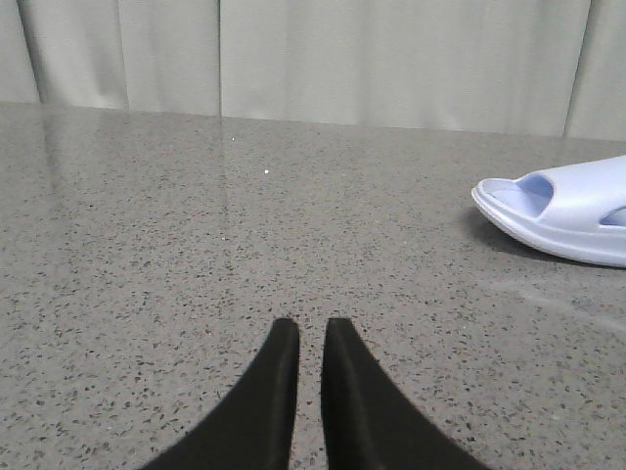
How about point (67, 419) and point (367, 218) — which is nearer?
point (67, 419)

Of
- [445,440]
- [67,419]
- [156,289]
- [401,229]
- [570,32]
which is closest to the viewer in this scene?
[445,440]

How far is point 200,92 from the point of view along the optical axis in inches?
24.56

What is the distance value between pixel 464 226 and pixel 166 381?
244 mm

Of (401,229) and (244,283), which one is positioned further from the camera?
(401,229)

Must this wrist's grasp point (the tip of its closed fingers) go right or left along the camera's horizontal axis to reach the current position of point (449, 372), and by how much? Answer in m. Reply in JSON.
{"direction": "right", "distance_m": 0.063}

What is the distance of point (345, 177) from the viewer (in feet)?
1.476

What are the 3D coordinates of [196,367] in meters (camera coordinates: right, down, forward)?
(-0.053, 0.069, 0.219)

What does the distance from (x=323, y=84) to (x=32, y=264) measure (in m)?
0.414

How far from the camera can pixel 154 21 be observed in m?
0.585

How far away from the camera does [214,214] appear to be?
1.190 ft

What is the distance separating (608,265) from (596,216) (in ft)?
0.119

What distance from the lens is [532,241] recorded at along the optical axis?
12.50 inches

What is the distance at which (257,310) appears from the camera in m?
0.259

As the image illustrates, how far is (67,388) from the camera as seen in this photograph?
20.5cm

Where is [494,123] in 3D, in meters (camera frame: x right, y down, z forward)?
(0.231, -0.117, 0.621)

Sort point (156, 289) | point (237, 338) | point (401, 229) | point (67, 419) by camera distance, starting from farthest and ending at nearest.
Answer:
point (401, 229)
point (156, 289)
point (237, 338)
point (67, 419)

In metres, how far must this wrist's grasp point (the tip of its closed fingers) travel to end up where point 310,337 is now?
0.128

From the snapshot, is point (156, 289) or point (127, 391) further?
point (156, 289)

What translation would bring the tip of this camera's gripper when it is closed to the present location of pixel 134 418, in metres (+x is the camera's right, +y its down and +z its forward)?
(-0.070, 0.047, 0.076)

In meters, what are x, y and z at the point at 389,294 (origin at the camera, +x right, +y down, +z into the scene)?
(0.044, 0.045, 0.279)

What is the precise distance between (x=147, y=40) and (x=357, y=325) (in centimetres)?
49.6

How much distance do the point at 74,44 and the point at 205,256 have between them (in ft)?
1.497

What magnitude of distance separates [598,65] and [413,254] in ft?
1.406

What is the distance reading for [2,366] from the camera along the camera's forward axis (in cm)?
21.4

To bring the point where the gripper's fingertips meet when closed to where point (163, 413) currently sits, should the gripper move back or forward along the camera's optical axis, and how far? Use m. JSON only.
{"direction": "forward", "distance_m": 0.079}

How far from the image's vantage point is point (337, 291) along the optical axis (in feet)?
0.914
